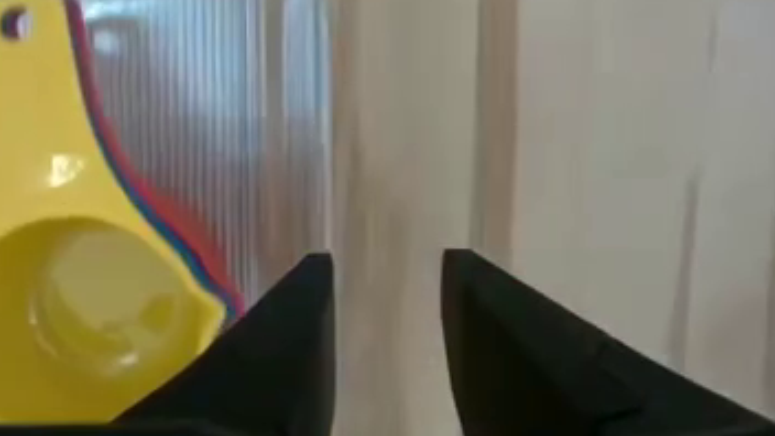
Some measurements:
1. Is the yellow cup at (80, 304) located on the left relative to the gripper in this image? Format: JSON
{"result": true}
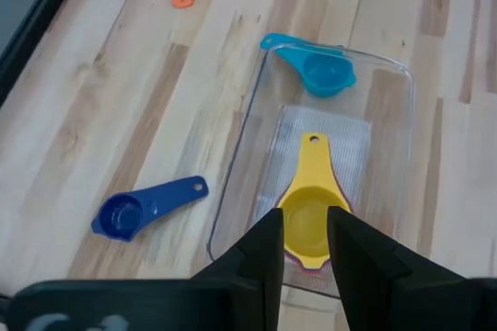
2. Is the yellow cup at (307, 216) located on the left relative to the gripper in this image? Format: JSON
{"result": false}
